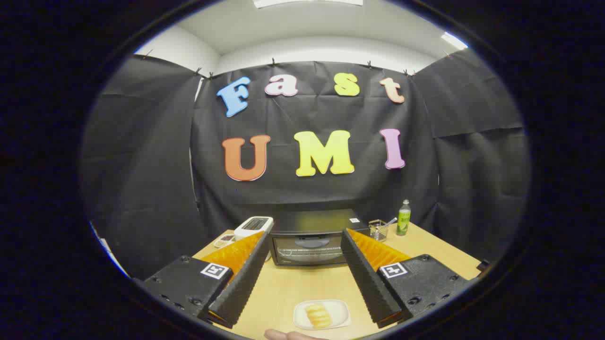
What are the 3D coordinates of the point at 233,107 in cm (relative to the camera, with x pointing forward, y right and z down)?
(86.9, -50.4, -51.1)

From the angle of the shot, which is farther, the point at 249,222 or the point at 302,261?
the point at 249,222

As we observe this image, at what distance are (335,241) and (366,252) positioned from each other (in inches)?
14.50

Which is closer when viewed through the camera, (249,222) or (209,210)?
(249,222)

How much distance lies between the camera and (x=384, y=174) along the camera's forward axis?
2.818 feet

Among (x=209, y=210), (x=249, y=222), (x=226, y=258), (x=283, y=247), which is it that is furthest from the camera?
(x=209, y=210)

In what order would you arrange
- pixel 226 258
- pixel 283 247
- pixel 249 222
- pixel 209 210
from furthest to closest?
pixel 209 210 > pixel 249 222 > pixel 283 247 > pixel 226 258

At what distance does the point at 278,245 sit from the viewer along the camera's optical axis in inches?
16.57

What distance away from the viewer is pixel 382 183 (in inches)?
33.76

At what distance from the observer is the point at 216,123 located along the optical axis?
33.61 inches

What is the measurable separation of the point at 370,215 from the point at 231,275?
0.938 m

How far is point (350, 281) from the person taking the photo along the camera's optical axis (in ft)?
1.080

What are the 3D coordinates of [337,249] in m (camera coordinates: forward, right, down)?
(0.417, 0.096, 0.281)

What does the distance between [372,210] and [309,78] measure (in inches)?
44.26

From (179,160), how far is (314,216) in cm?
87.4

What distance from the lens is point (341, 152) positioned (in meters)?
0.883

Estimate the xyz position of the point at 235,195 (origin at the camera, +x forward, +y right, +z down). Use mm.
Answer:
(828, -428, 159)

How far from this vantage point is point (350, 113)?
91.0 centimetres

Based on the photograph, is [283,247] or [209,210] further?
[209,210]

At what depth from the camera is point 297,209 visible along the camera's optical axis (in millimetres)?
832

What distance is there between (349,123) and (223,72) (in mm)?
1235

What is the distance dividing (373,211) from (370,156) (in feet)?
1.307

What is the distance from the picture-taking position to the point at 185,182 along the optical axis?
72.2cm
